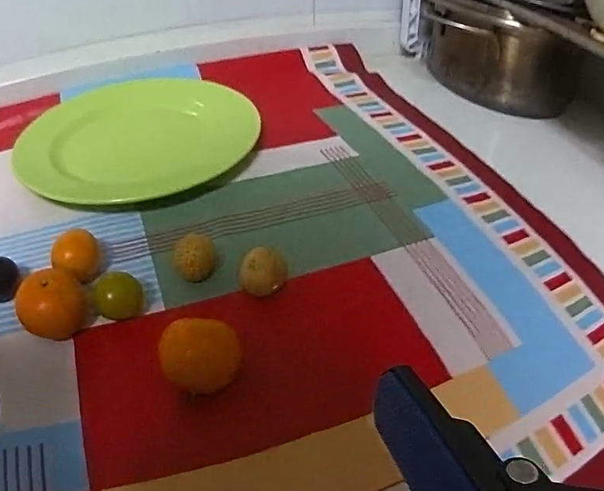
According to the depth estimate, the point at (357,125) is 44.3 centimetres from the camera.
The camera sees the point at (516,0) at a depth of 40.4 centimetres.
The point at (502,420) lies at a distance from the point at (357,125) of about 30.1 centimetres.
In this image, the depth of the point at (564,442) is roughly 21.2 centimetres.
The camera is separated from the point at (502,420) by 22.3 centimetres.
